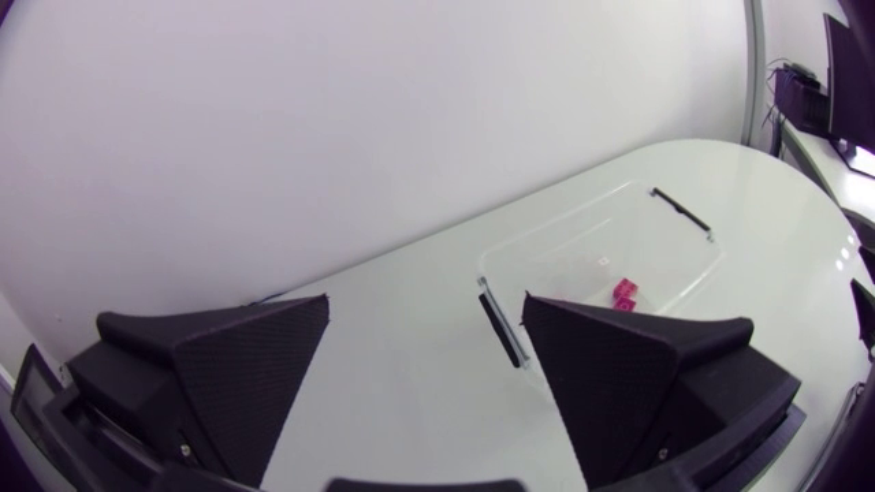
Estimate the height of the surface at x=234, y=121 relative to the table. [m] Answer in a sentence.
It's 0.417m up.
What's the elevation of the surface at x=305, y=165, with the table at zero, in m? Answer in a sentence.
Its height is 0.271m.
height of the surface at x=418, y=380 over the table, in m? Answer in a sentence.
Its height is 0.000m.
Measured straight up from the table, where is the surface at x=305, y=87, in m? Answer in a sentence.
Its height is 0.407m.
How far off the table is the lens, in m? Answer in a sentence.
The camera is at 0.443m.
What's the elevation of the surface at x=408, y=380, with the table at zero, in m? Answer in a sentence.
Its height is 0.000m.
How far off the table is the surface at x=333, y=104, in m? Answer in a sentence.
Its height is 0.357m.
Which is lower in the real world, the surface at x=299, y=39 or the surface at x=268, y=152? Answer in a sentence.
The surface at x=268, y=152 is lower.
